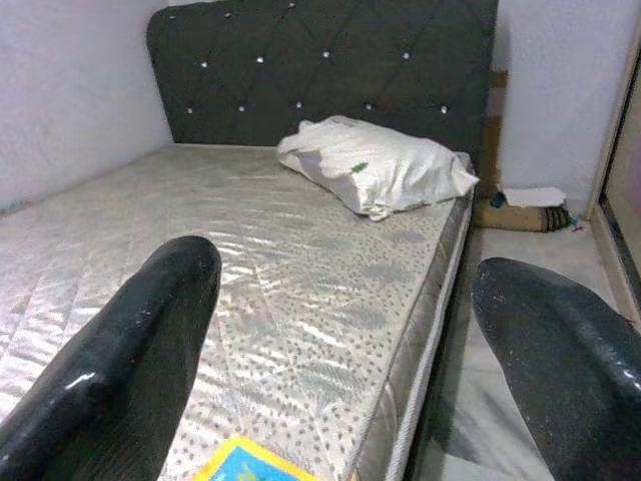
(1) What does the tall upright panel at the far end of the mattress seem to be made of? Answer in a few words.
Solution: Dark padded upholstery with shiny studs
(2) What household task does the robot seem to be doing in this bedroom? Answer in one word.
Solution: Bedmaking
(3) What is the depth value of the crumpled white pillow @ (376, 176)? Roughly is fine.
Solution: 993 millimeters
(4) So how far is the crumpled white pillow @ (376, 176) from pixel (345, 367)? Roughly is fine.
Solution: 530 millimeters
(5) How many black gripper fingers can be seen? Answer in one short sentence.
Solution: There are two black gripper fingers.
